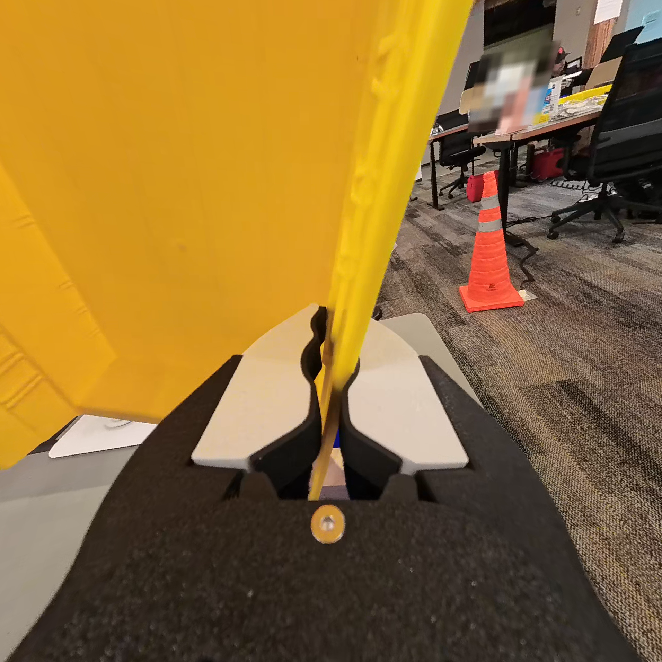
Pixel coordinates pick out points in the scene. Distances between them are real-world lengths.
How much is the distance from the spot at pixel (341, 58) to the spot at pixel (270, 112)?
Approximately 3.5 cm.
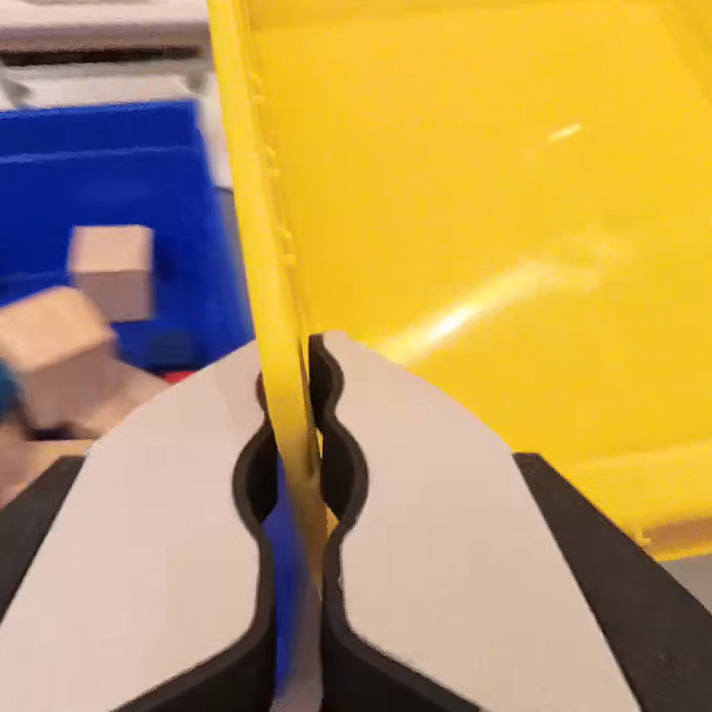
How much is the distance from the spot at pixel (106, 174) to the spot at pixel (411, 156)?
Approximately 20.7 cm.
